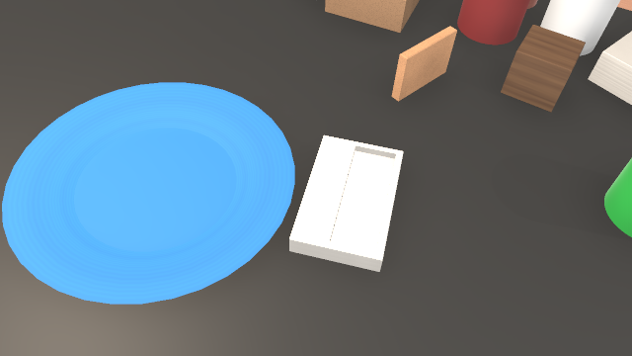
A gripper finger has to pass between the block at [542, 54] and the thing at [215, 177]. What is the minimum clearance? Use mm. 219
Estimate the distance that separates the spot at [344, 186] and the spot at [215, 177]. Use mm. 104
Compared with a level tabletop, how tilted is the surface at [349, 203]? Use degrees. 0
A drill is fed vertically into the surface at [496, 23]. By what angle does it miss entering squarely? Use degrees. 90
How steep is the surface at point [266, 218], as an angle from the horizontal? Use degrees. 11
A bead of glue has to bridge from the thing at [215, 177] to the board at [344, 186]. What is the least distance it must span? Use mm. 8
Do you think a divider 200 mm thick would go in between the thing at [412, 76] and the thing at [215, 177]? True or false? False
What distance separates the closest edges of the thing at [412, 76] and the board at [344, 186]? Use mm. 76
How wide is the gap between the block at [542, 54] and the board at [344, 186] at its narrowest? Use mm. 141
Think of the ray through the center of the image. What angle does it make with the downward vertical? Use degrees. 40
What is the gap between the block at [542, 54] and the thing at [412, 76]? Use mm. 56
